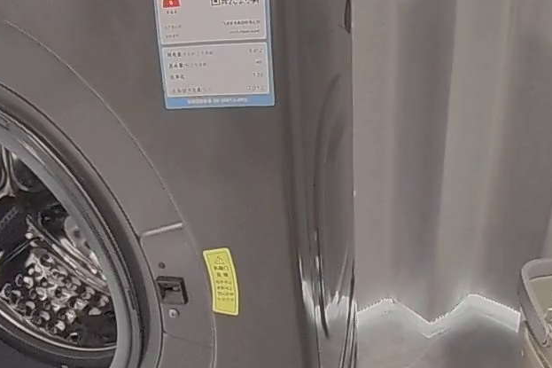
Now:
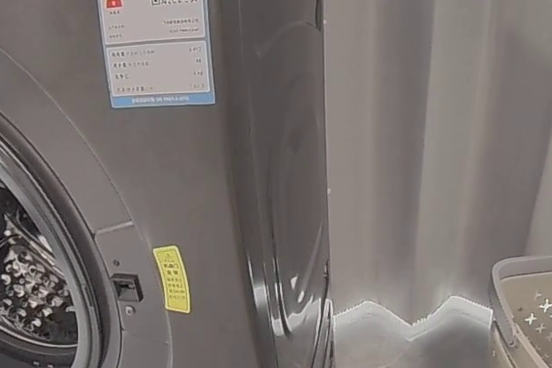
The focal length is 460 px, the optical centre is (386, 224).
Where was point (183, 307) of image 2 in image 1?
[232, 309]
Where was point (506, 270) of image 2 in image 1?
[535, 271]
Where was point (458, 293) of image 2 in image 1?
[476, 292]
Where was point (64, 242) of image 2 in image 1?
[107, 244]
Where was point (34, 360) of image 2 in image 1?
[63, 363]
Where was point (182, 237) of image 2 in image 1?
[235, 239]
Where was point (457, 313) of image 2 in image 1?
[476, 312]
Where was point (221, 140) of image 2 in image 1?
[279, 142]
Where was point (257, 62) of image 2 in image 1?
[309, 64]
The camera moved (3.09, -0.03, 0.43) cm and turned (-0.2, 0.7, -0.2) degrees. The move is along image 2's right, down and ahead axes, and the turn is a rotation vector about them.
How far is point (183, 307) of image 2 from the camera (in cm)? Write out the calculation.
In image 1: (232, 309)
Lens distortion: too large to triangulate
Estimated depth ≈ 31.4 cm
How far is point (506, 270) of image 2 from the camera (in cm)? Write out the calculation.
In image 1: (535, 271)
Lens distortion: small
Without the rotation = (535, 271) rotated by (0.2, -0.7, 0.2) degrees = (529, 270)
Disparity in x = 529 - 506 = 23 px
Pixels from centre = 529 - 386 = 143 px
Depth = (focal length · move right - pixels from centre · move ahead) / disparity = (460 · 3.09 - 143 · 0.43) / 23 = (1421.4 - 61.49) / 23 = 1359.91 / 23 = 59.1 cm
